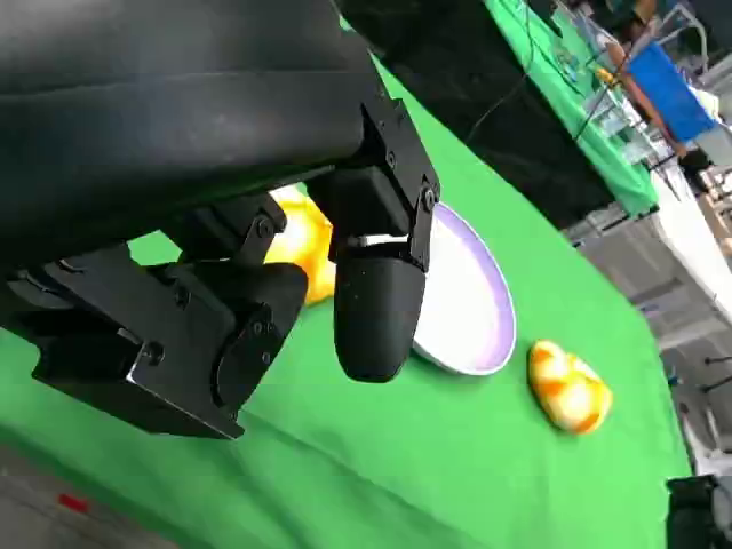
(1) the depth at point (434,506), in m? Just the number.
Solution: 0.322
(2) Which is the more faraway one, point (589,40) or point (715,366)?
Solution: point (715,366)
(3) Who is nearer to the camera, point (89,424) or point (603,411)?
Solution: point (89,424)
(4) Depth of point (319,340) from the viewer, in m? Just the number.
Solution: 0.330
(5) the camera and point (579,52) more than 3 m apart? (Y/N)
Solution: N.
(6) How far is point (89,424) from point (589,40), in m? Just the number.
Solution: 1.725
